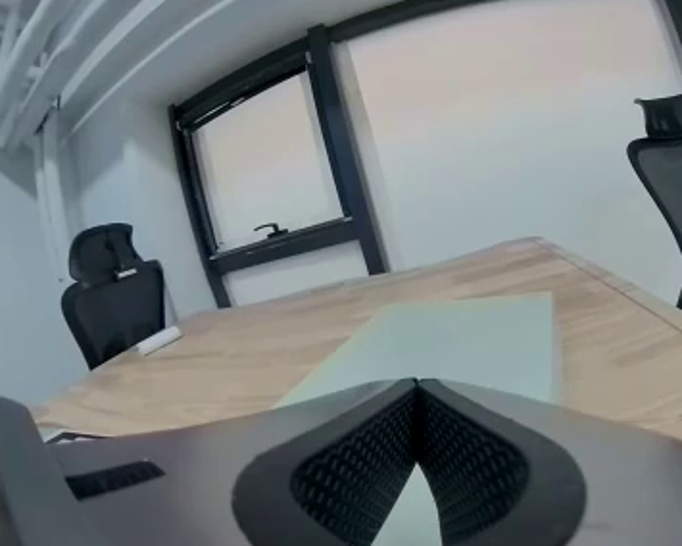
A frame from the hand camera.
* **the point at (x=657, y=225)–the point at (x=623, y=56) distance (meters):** 0.745
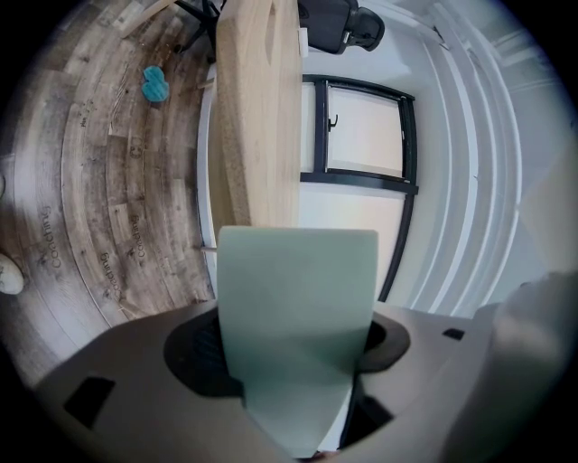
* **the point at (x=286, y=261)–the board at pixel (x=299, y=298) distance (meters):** 0.021
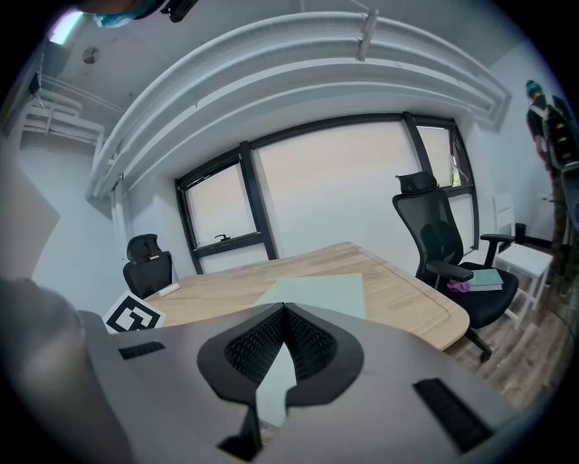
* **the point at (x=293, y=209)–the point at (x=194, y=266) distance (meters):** 1.185
